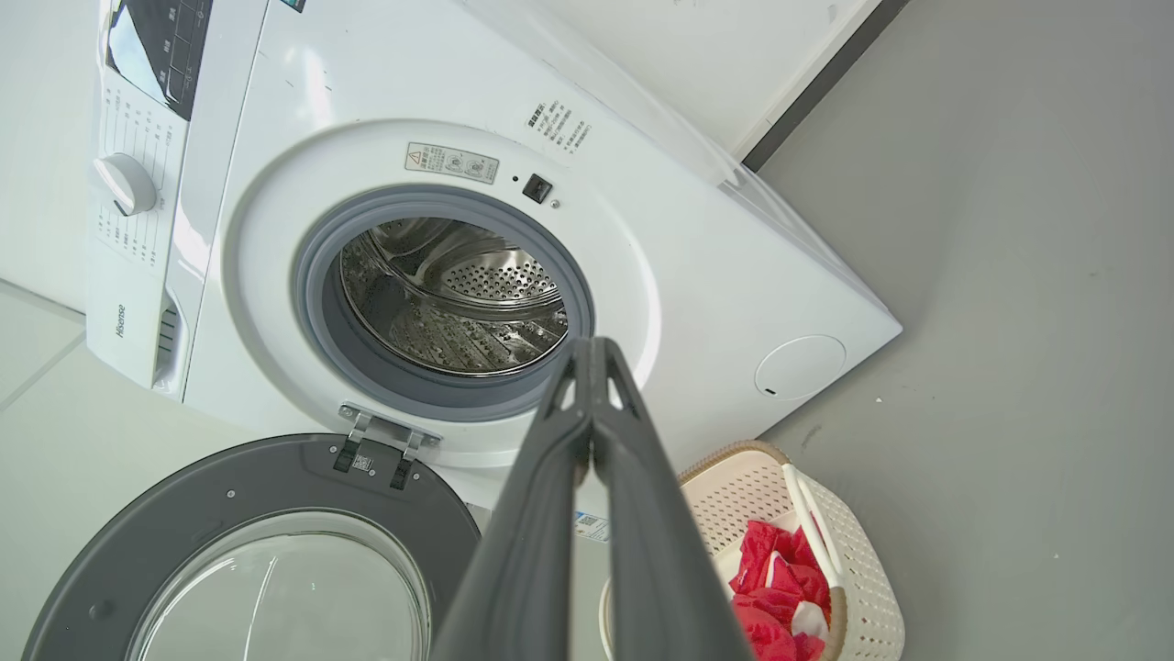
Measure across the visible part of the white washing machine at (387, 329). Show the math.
True size ≈ 97.4 cm
Endpoints: (87, 329), (900, 329)
Apparent size = 900 − 87 = 813 px
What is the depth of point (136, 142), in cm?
39.3
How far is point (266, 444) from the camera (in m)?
0.549
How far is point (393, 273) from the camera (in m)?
0.913
